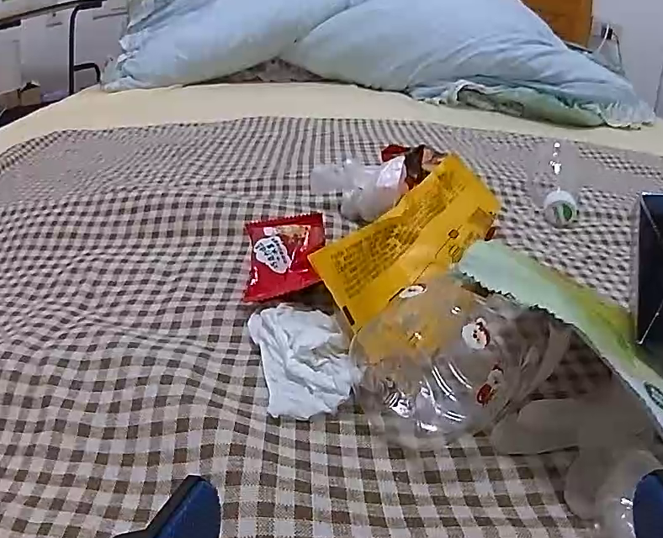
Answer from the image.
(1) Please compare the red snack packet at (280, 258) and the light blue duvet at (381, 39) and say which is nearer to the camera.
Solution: red snack packet
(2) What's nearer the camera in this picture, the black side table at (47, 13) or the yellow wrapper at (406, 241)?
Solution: yellow wrapper
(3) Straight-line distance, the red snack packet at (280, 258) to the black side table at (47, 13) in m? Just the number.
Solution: 1.829
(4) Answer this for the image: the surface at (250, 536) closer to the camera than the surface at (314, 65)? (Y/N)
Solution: Y
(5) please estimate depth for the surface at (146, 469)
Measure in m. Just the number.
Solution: 0.186
